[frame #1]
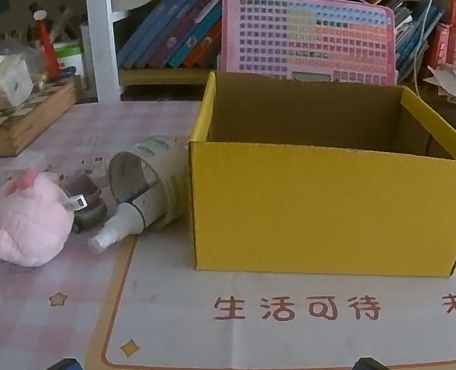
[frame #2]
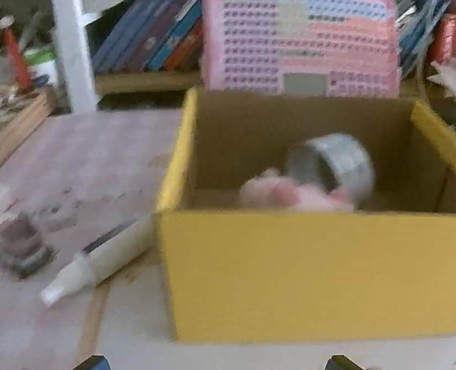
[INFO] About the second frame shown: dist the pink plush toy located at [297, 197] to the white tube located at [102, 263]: 16.7 centimeters
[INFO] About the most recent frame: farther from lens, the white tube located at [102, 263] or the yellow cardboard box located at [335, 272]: The white tube
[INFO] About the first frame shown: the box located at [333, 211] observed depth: 31.3 centimeters
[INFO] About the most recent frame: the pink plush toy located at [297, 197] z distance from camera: 30.8 centimeters
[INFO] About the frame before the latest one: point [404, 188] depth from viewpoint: 30.0 centimeters
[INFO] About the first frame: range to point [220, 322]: 30.0 centimeters
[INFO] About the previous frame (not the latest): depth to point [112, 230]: 36.1 centimeters
